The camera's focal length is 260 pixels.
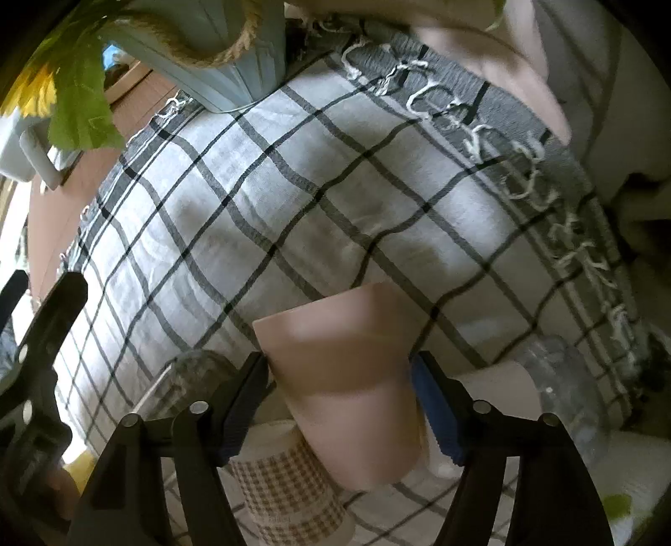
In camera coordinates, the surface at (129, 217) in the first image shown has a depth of 20 cm.
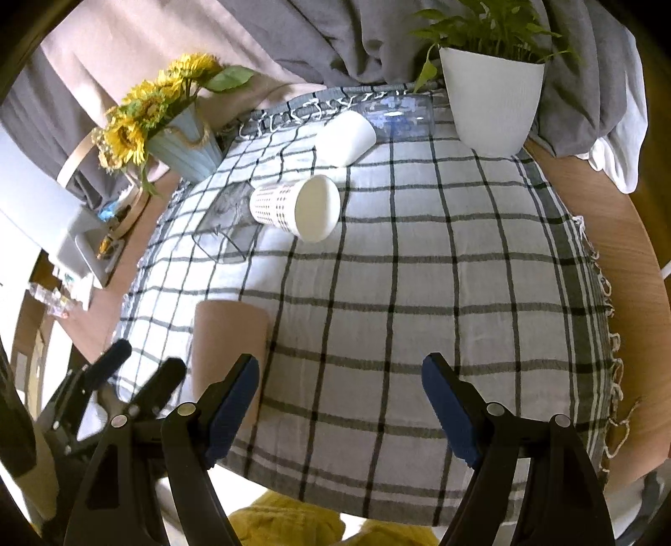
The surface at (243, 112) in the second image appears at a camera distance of 46 cm.
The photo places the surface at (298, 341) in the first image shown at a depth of 11 cm.
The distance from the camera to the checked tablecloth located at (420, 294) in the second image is 23 cm.
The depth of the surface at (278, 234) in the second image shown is 31 cm.
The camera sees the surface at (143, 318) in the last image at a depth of 32 cm.
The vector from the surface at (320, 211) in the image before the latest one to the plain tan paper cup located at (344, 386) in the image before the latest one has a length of 12 cm.
